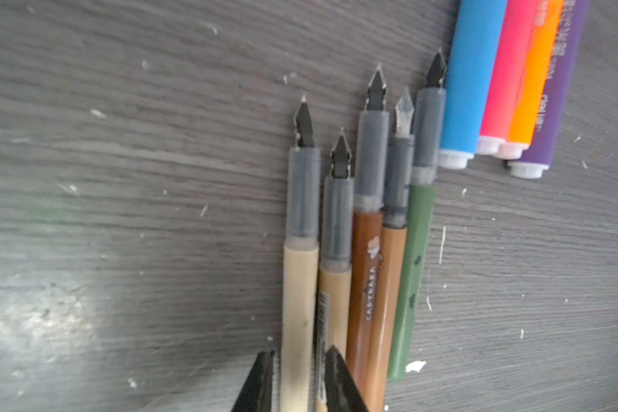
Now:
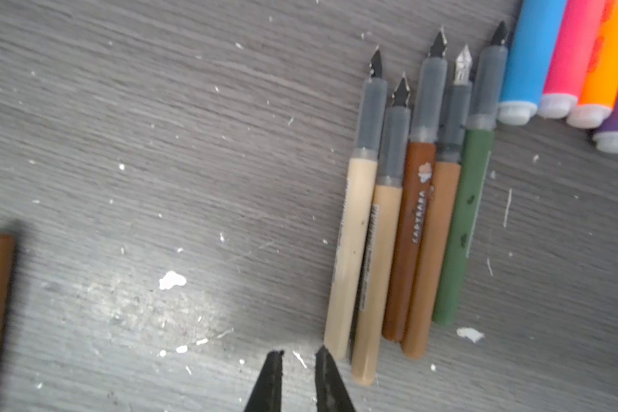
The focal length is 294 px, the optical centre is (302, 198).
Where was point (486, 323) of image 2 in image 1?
[427, 352]
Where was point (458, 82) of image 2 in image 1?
[399, 135]
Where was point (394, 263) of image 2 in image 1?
[348, 342]
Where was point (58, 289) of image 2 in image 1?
out of view
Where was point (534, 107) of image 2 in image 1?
[471, 156]
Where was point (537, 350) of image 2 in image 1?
[464, 356]
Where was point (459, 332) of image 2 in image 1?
[407, 369]
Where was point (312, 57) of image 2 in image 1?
[220, 117]
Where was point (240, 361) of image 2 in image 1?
out of view
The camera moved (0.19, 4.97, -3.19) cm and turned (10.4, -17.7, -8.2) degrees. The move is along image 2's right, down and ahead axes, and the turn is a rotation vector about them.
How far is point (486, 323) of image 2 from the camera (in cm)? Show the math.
Same point in image 1: (427, 352)
Lens distortion: small, but non-square pixels can throw off triangulation
Depth ≈ 13.6 cm
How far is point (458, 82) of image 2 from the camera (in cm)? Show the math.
Same point in image 1: (399, 135)
Lens distortion: small, but non-square pixels can throw off triangulation
Depth ≈ 12.2 cm
